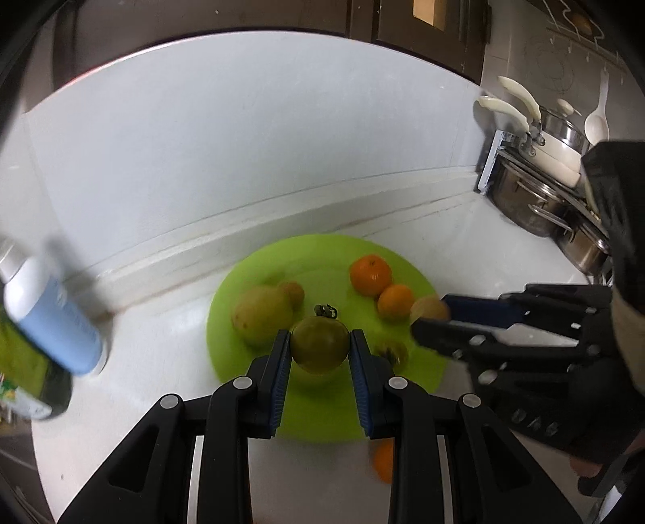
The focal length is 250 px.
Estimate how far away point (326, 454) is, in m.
0.15
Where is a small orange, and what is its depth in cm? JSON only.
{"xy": [370, 273], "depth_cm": 22.9}
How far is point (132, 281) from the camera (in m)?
0.21
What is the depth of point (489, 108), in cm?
29.8
